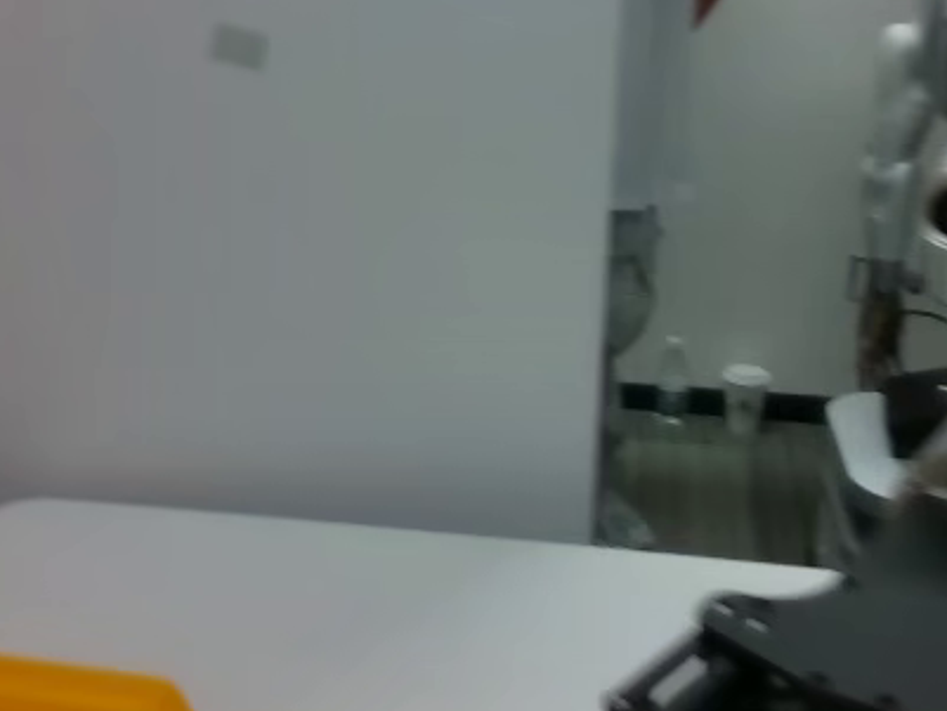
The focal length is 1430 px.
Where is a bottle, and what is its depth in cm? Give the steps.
Pixel: (674, 379)
Edges: (674, 338), (674, 428)
Size in the image = 428 − 338 = 90 px
Real size ≈ 18.2 cm
Distance = focal length × real size / size in the image = 1430 × 18.2 / 90 = 289.2 cm
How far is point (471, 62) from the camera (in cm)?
76.3
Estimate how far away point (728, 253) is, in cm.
285.4
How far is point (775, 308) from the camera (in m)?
2.875
